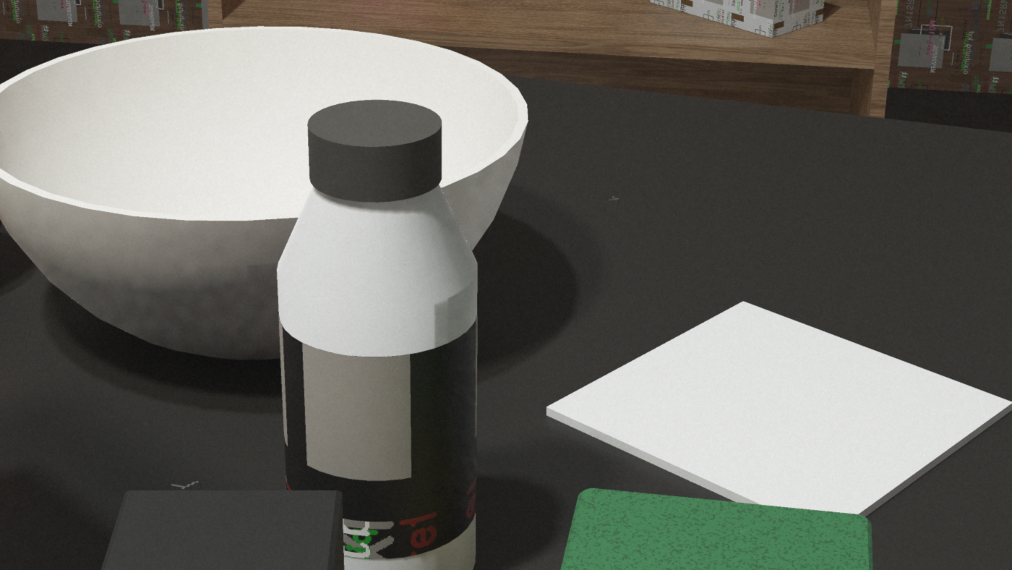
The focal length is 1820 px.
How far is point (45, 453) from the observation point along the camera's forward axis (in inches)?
19.61

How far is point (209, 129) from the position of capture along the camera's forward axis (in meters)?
0.626

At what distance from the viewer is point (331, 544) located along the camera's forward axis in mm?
377

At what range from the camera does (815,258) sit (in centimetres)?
62.1

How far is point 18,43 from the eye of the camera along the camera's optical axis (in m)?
3.832

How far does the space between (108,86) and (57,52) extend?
329.6 cm

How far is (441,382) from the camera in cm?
41.4

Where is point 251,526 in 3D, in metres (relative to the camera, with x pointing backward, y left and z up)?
(-0.382, 0.054, -0.051)

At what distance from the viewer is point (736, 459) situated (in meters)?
0.495

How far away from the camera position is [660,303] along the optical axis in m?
0.588

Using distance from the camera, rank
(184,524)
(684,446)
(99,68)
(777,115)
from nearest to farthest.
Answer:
(184,524) < (684,446) < (99,68) < (777,115)

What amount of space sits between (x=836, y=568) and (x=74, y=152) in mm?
310

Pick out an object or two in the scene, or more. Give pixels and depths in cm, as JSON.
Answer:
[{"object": "bottle", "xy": [382, 340], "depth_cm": 40.3}, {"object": "tile", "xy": [781, 414], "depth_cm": 51.8}]

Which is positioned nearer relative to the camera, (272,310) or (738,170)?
(272,310)

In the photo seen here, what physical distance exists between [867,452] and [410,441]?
5.80 inches

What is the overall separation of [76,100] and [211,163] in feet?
0.168

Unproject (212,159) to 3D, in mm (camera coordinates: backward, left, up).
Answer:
(-625, 101, 43)

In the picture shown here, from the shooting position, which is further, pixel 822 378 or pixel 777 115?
pixel 777 115
